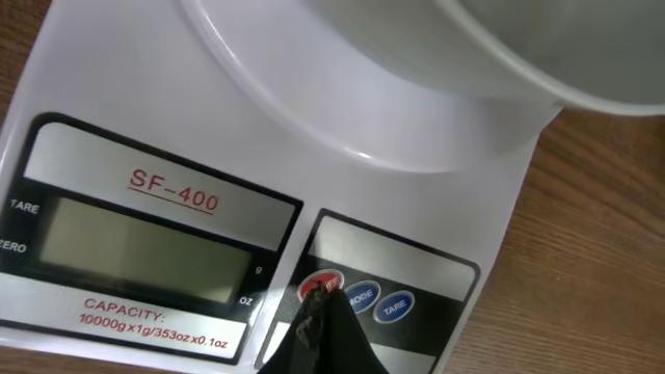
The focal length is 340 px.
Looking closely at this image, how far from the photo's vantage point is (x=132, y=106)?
0.085 meters

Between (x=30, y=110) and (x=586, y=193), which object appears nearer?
(x=30, y=110)

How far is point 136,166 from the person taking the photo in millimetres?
87

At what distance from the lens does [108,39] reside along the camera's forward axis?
82 millimetres

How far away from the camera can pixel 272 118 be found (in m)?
0.096

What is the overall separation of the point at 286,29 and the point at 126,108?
0.045 metres

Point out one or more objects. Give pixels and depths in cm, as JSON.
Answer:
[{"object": "round red button", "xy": [326, 279], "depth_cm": 11.0}, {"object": "grey display", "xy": [145, 244], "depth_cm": 9.2}]

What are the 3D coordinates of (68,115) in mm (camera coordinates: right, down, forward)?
(-64, -18, 81)

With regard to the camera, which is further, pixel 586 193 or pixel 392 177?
pixel 586 193

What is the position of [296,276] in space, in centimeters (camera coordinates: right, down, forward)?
(-1.1, 2.8, 10.6)

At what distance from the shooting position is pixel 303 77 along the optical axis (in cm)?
8.5

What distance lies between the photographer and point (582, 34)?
90 mm

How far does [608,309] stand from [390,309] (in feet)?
0.498

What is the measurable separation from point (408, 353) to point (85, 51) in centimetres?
13.6

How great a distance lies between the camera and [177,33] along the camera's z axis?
0.086 meters

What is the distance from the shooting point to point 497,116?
0.106 meters

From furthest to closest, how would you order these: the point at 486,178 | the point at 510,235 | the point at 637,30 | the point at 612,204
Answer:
the point at 612,204, the point at 510,235, the point at 486,178, the point at 637,30

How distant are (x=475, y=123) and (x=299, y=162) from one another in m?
0.055
